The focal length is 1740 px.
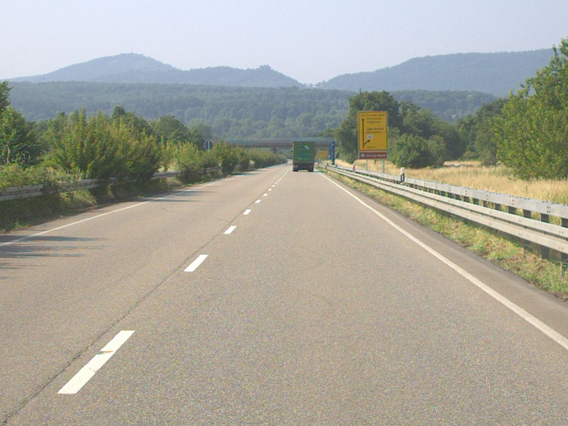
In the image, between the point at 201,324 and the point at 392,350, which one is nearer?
the point at 392,350

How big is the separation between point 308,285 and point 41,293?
333 centimetres

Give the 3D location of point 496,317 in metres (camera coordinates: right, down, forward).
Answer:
(2.04, 1.00, 16.70)

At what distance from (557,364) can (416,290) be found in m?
6.84

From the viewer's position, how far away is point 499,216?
30.4 metres

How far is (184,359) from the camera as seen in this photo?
42.8 ft

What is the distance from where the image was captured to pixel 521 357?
13.4 metres

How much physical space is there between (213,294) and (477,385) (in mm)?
7571

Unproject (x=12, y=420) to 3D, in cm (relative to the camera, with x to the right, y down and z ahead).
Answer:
(-155, 117, 997)

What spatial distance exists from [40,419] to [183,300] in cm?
821

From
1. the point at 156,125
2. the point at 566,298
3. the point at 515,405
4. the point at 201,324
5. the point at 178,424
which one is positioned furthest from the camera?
the point at 156,125

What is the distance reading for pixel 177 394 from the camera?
11.2 metres

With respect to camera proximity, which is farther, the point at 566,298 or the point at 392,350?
the point at 566,298

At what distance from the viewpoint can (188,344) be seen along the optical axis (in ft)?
46.2

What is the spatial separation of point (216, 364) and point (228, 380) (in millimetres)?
755

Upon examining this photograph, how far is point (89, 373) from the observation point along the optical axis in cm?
1217

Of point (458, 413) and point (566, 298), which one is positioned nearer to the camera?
point (458, 413)

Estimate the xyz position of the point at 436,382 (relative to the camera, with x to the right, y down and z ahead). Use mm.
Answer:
(1053, 1157, 11950)

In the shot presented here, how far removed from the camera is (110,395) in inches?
435

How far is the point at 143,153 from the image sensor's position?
224ft

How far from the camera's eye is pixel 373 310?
17.4 m

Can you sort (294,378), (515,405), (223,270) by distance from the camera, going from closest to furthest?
(515,405), (294,378), (223,270)

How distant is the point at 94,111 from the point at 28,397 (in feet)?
165
